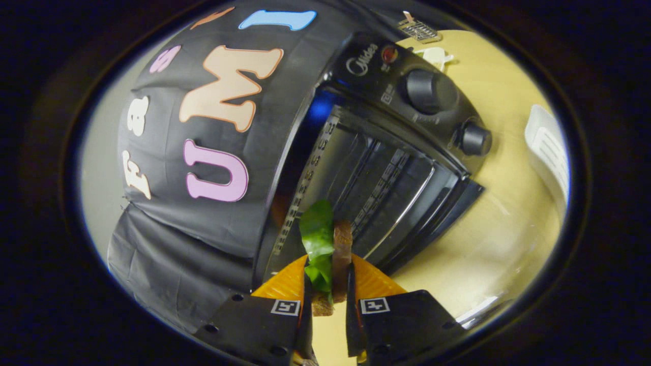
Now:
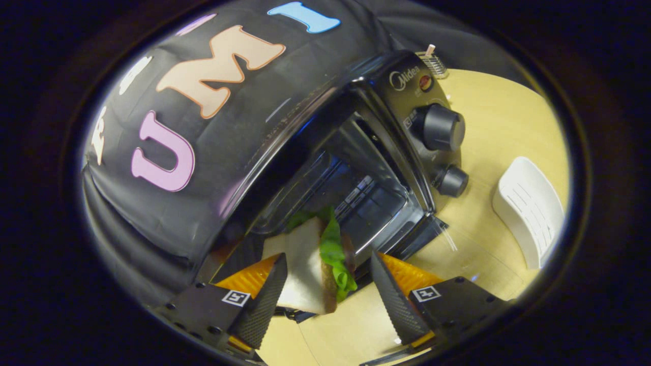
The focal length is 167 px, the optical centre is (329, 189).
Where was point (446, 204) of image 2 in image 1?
[483, 163]
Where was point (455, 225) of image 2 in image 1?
[497, 185]
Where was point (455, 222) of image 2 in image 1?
[495, 182]
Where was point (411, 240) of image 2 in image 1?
[450, 206]
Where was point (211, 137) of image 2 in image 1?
[255, 146]
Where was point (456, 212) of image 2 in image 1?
[495, 171]
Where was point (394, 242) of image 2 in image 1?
[434, 209]
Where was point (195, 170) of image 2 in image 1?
[249, 177]
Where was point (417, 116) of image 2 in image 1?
[396, 88]
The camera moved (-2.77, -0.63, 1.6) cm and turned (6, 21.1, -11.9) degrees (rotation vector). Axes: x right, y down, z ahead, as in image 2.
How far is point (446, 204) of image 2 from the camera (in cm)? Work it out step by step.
Match in image 1: (483, 163)
Lens distortion: too large to triangulate
Depth by eye ≈ 18.1 cm
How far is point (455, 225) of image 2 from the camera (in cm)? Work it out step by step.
Match in image 1: (497, 185)
Lens distortion: too large to triangulate
Depth by eye ≈ 15.9 cm
